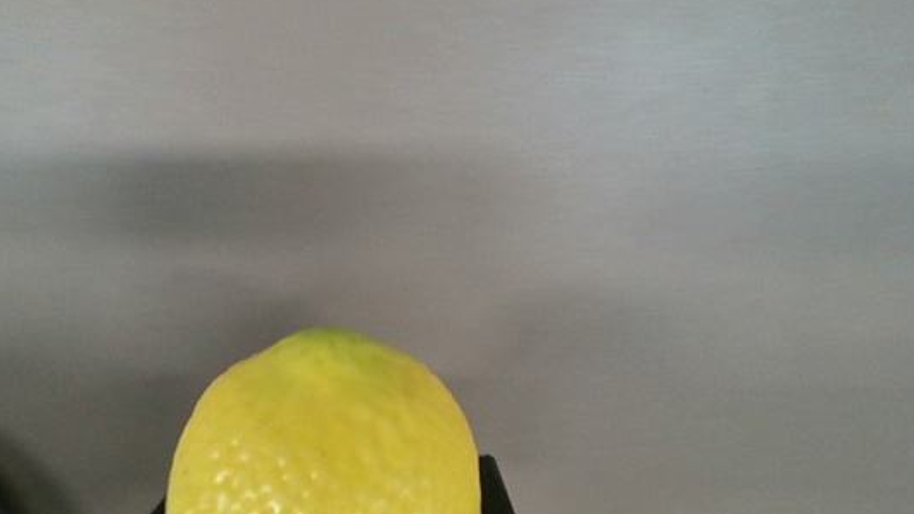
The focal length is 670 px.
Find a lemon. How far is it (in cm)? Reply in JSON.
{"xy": [323, 499], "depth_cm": 11.2}
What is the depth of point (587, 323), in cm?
22.3
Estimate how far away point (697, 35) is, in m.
0.206
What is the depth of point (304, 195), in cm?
22.6
